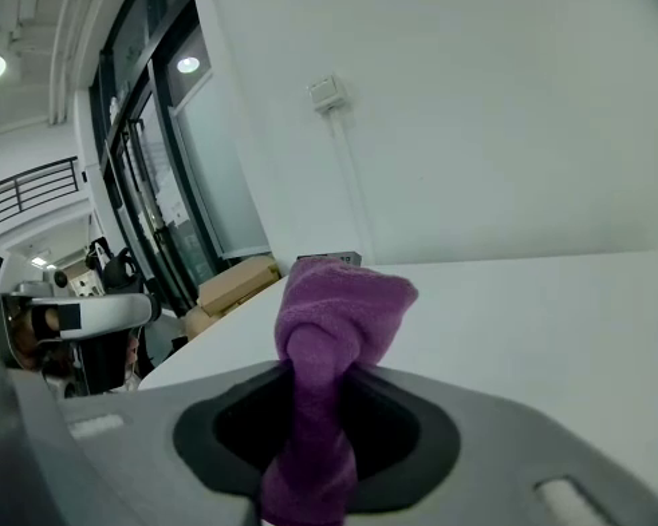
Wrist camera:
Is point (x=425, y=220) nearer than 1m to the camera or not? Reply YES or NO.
YES

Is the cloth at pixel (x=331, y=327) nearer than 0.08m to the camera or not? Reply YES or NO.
NO

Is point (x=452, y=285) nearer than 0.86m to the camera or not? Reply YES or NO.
YES

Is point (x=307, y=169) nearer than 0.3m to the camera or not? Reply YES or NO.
NO

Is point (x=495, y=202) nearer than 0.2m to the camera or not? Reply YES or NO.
NO

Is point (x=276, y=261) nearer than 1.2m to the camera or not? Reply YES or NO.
YES

